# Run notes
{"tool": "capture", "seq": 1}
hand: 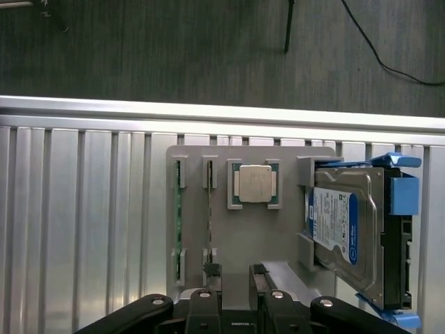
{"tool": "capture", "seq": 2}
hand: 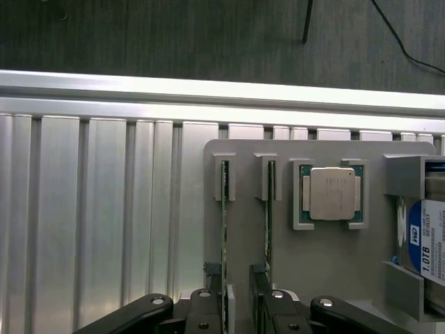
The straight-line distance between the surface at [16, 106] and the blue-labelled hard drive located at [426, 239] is 34.5 centimetres.
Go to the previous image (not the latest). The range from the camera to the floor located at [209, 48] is 118.8 centimetres.
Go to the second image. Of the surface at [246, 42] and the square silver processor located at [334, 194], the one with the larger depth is the surface at [246, 42].
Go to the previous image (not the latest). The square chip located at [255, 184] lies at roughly 31.9 centimetres from the camera.
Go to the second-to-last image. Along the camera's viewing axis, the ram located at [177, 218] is 31.3 centimetres out.
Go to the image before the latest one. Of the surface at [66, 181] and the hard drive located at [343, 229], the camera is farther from the surface at [66, 181].
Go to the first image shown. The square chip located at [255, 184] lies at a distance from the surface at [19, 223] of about 28.4 centimetres.
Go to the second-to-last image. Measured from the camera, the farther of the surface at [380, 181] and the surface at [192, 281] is the surface at [192, 281].
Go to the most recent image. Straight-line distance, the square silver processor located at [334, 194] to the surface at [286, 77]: 98.6 centimetres.
